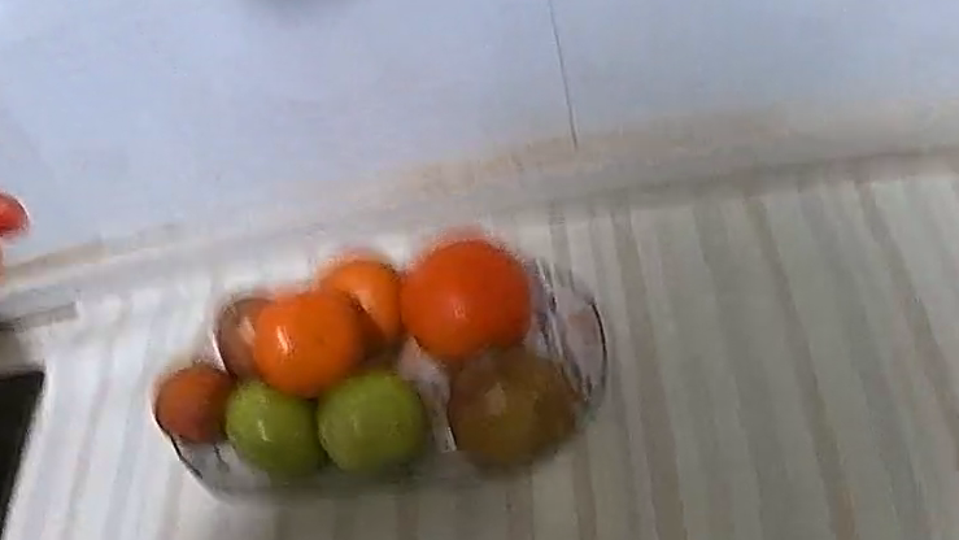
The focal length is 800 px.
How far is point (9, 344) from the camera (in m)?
0.638
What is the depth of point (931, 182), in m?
0.497
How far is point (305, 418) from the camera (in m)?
0.454
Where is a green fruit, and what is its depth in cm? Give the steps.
Location: (373, 419)
Edge pixels: (320, 440), (423, 405)
Size in the image = sqrt((423 - 320)^2 + (440 - 405)^2) = 109 px
Actual size: about 6.0 cm
Depth = focal length * actual size / size in the image = 800 * 6.0 / 109 = 44.0 cm
